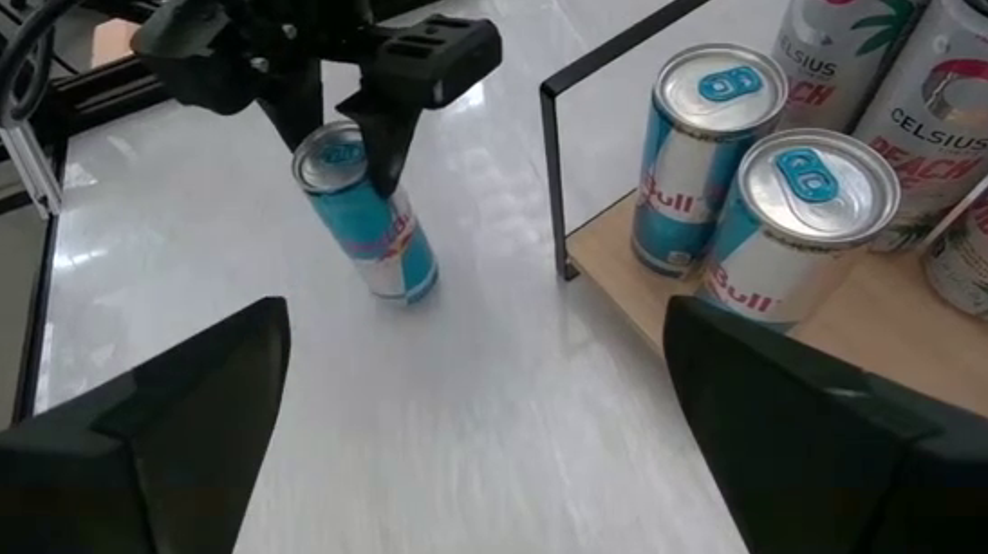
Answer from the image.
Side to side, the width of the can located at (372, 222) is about 4.9 cm.
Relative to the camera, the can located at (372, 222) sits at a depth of 34.2 cm.
